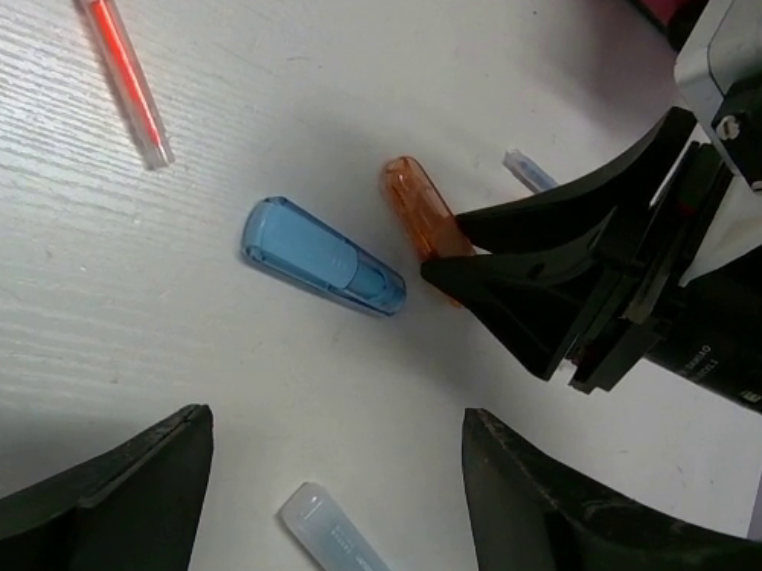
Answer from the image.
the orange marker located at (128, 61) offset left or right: Left: 70 millimeters
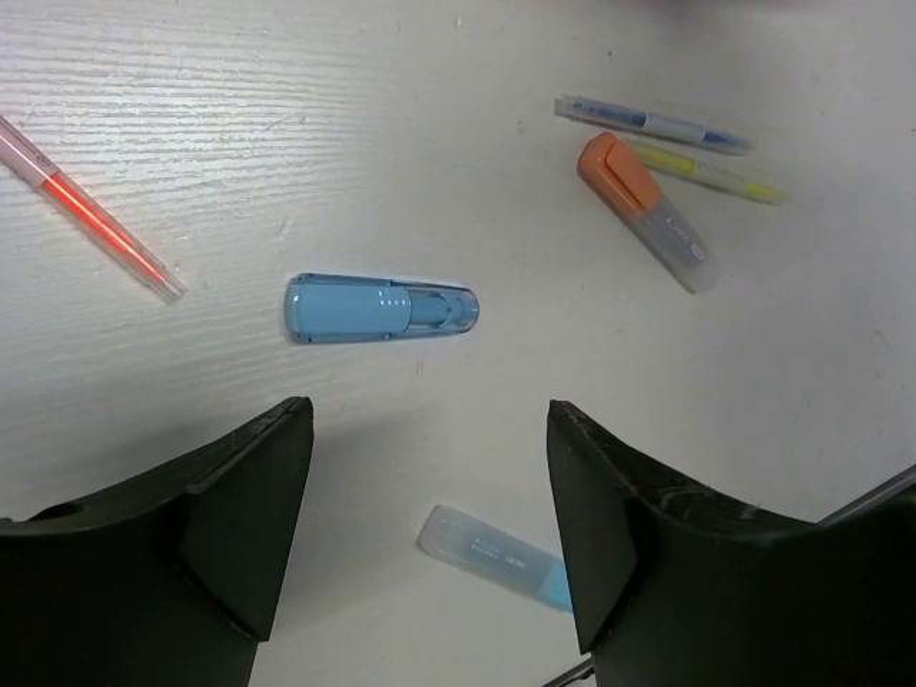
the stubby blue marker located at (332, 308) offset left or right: Left: 40 millimeters
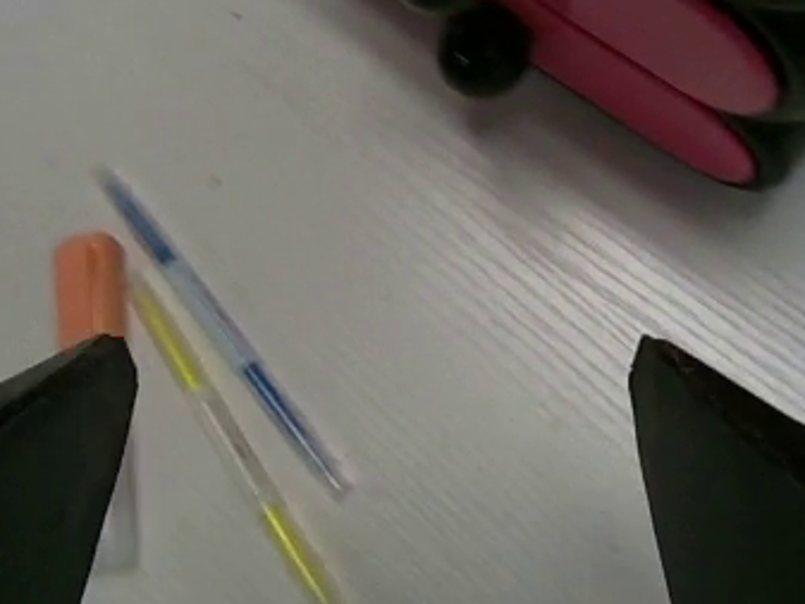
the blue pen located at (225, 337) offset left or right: Left: 62 millimeters
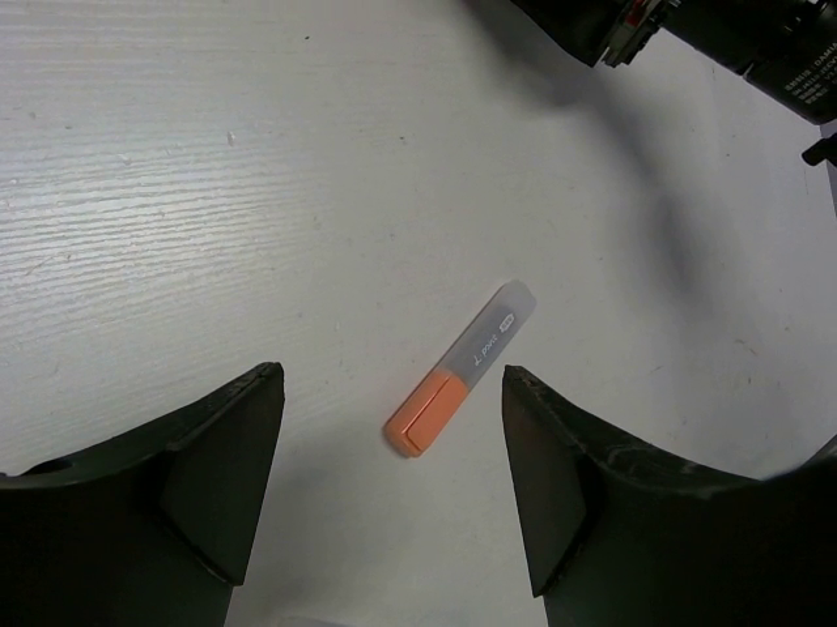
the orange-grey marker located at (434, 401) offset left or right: Right: 18 millimeters
